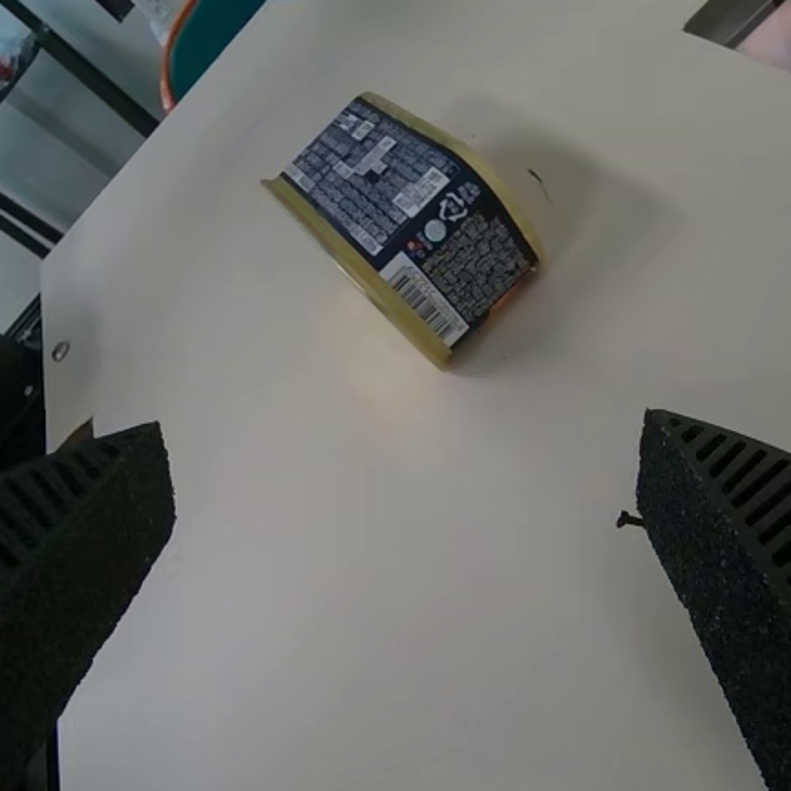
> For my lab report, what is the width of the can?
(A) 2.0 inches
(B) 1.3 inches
A
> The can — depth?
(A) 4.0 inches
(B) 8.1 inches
B
